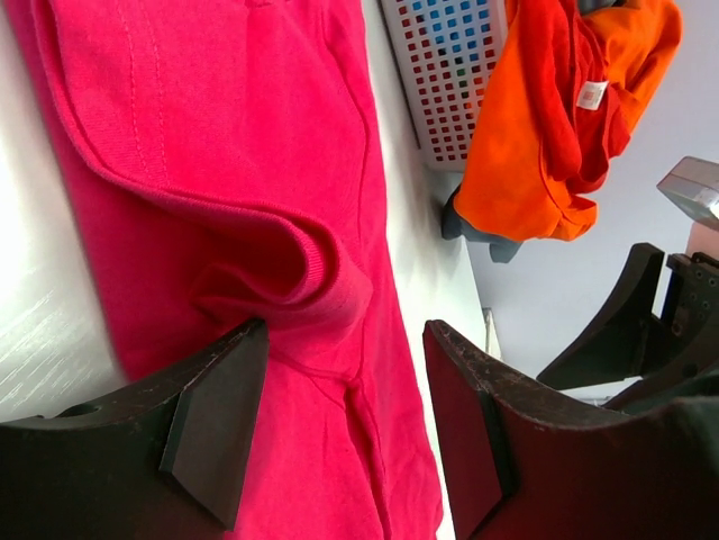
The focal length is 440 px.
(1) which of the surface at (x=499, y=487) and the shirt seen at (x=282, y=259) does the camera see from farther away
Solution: the shirt seen at (x=282, y=259)
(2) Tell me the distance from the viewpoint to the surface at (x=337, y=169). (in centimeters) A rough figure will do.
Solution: approx. 23 centimeters
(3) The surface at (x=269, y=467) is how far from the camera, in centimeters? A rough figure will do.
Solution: approx. 17 centimeters
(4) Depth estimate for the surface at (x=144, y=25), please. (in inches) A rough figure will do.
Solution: approx. 4 inches
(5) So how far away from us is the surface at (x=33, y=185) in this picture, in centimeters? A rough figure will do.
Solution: approx. 10 centimeters
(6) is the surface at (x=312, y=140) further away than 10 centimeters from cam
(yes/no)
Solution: yes
